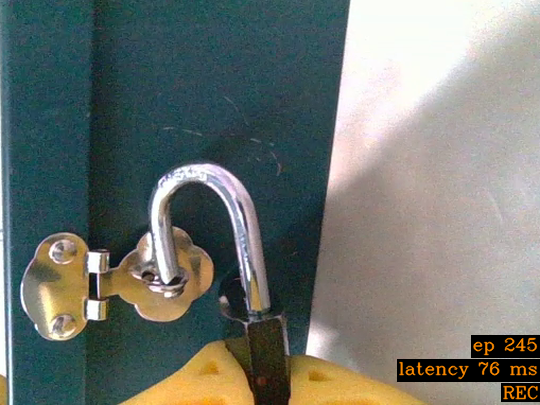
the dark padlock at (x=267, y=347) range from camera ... 78 millimetres.
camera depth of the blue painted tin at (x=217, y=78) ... 97 millimetres.
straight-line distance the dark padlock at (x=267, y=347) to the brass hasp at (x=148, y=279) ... 34 millimetres.
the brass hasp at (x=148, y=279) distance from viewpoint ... 95 millimetres.
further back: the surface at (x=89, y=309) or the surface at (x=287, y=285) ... The surface at (x=287, y=285).
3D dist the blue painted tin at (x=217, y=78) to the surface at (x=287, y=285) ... 57 millimetres.
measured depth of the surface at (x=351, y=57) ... 105 millimetres.
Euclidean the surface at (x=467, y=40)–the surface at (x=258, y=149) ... 50 millimetres.
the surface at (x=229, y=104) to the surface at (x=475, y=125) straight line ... 53 millimetres.
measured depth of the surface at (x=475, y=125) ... 74 millimetres.
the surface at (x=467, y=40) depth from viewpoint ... 76 millimetres.
